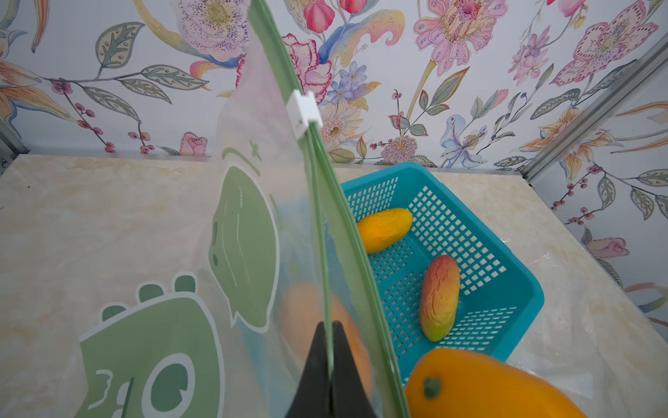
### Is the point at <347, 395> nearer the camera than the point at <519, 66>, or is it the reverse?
The point at <347, 395>

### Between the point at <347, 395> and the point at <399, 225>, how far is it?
34.5 cm

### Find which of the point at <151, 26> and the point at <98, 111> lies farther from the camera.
The point at <98, 111>

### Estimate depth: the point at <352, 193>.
35.5 cm

